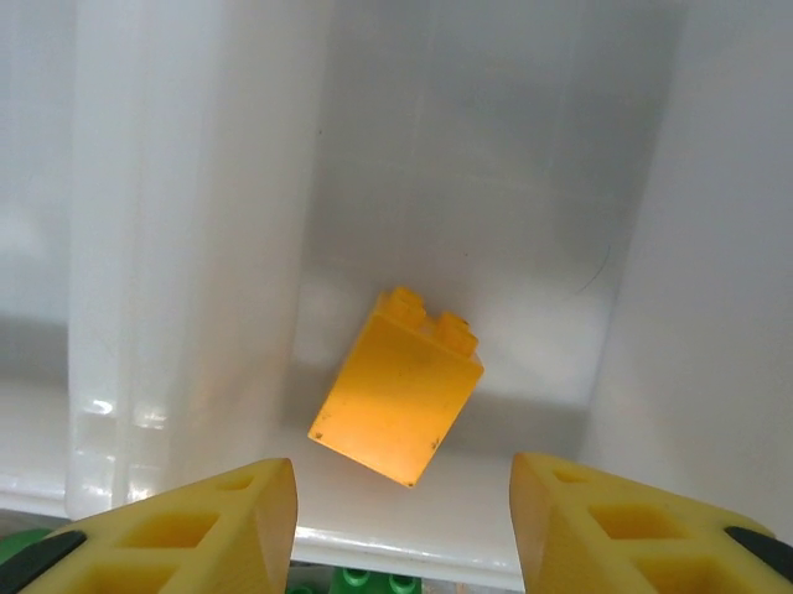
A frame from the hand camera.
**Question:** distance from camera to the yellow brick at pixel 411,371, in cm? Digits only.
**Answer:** 12.2

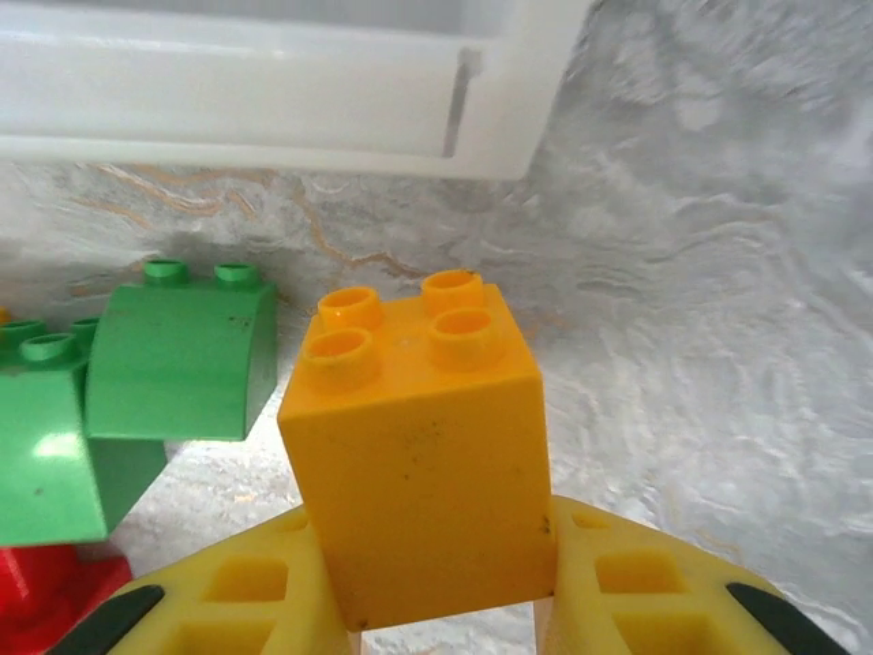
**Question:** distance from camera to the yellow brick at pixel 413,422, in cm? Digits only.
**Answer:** 6.1

